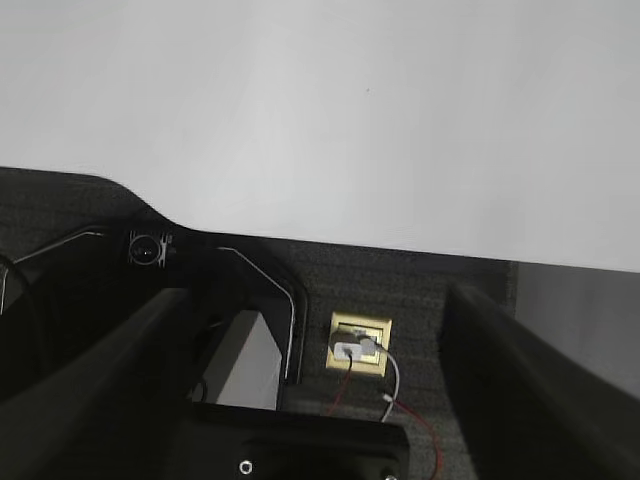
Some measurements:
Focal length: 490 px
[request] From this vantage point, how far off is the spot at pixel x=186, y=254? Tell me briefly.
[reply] Looking through the camera, the spot at pixel x=186, y=254 is about 94.8 cm away.
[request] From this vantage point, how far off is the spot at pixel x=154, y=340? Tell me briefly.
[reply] Looking through the camera, the spot at pixel x=154, y=340 is about 9.7 cm away.
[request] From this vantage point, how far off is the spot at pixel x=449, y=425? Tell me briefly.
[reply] Looking through the camera, the spot at pixel x=449, y=425 is about 107.9 cm away.
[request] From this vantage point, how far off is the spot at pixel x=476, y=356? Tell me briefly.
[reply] Looking through the camera, the spot at pixel x=476, y=356 is about 9.9 cm away.
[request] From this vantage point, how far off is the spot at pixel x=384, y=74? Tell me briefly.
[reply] Looking through the camera, the spot at pixel x=384, y=74 is about 25.9 cm away.
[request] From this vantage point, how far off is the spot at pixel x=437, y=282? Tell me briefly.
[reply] Looking through the camera, the spot at pixel x=437, y=282 is about 104.0 cm away.
